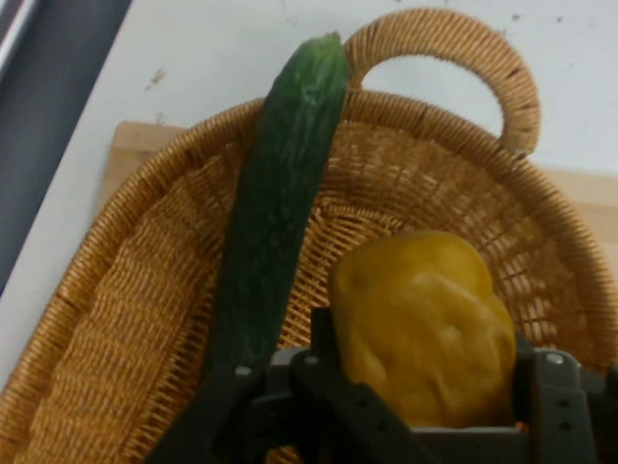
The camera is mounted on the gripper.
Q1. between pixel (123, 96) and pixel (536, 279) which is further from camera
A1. pixel (123, 96)

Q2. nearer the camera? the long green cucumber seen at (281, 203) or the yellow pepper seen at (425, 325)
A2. the yellow pepper

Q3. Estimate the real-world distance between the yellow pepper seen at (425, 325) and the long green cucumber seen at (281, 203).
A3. 12.8 centimeters

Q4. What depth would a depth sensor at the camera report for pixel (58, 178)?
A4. 37.5 centimeters

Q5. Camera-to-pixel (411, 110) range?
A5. 31.7 centimeters

